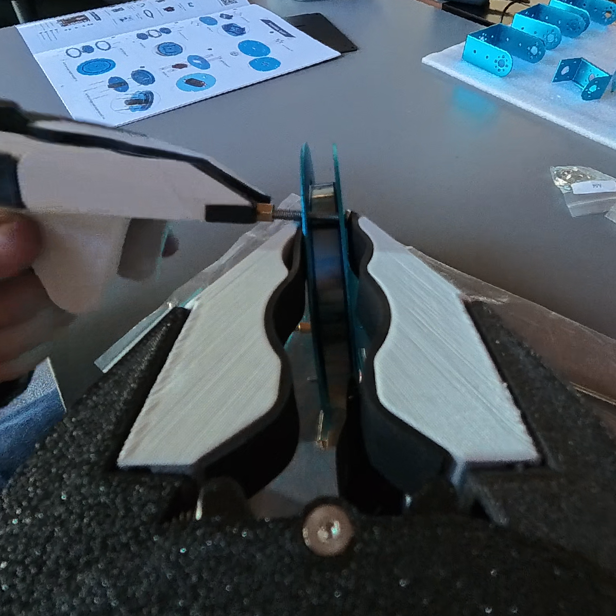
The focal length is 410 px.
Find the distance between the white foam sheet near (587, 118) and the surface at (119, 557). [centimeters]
A string stretched from the white foam sheet near (587, 118) to the surface at (119, 557) would measure 45.8cm.
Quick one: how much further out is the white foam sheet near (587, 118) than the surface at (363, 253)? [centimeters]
The extra depth of the white foam sheet near (587, 118) over the surface at (363, 253) is 23.5cm.
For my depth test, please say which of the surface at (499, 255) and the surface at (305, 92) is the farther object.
Of the surface at (499, 255) and the surface at (305, 92), the one with the larger depth is the surface at (305, 92).
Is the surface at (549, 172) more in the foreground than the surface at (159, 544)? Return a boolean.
False
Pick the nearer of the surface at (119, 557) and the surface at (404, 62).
Between the surface at (119, 557) and the surface at (404, 62), the lens is nearest to the surface at (119, 557).
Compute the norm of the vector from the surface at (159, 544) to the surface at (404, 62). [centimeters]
The Euclidean distance from the surface at (159, 544) to the surface at (404, 62) measures 51.2cm.
